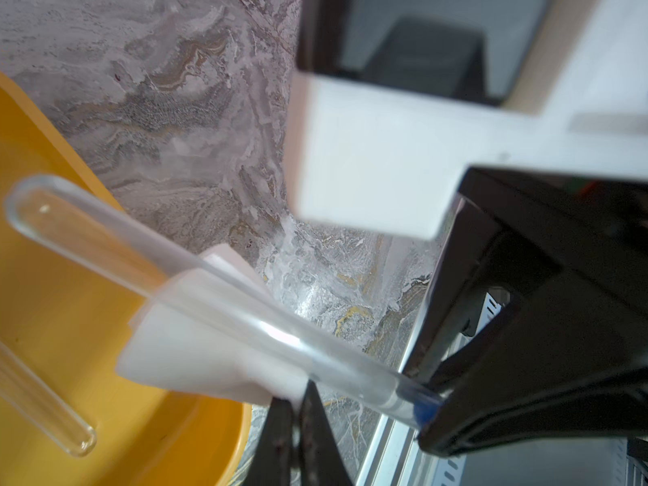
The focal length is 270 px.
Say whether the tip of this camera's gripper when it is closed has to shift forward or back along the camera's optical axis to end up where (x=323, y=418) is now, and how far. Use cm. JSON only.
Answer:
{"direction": "back", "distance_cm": 1.9}

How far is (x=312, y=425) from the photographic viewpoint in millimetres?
73

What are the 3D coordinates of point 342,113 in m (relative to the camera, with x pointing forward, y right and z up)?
(0.037, 0.002, 0.016)

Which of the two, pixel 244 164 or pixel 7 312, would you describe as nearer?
pixel 7 312

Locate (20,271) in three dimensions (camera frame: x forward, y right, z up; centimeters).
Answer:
(14.3, -17.9, -1.6)

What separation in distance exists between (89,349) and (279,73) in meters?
0.262

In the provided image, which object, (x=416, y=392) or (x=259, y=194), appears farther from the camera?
(x=259, y=194)

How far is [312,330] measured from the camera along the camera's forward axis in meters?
0.087

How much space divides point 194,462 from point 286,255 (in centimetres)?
14.6

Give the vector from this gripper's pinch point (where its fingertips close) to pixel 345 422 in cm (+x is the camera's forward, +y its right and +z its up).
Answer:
(15.5, 2.8, -10.2)

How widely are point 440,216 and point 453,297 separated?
0.062m

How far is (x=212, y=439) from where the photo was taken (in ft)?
0.507

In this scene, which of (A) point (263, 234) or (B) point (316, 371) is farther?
(A) point (263, 234)

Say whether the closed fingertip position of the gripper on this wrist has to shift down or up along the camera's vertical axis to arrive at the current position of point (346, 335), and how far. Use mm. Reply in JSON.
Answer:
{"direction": "down", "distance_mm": 33}

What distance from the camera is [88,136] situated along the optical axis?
0.173m

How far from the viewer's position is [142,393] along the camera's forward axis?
16.9cm

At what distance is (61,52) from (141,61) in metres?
0.049

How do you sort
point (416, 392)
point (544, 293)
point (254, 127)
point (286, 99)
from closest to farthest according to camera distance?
point (544, 293)
point (416, 392)
point (254, 127)
point (286, 99)

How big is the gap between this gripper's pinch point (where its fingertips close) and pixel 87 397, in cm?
15.2

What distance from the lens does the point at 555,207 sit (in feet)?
0.261

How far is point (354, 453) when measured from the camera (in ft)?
0.826

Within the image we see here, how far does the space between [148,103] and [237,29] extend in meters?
0.110

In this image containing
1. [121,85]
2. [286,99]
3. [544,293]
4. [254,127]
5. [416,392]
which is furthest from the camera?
[286,99]

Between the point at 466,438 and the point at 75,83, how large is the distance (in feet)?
0.941

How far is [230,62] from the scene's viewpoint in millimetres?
235

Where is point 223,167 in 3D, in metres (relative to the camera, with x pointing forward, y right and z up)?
(0.220, -0.085, 0.059)

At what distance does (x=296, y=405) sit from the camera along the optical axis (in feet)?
0.266
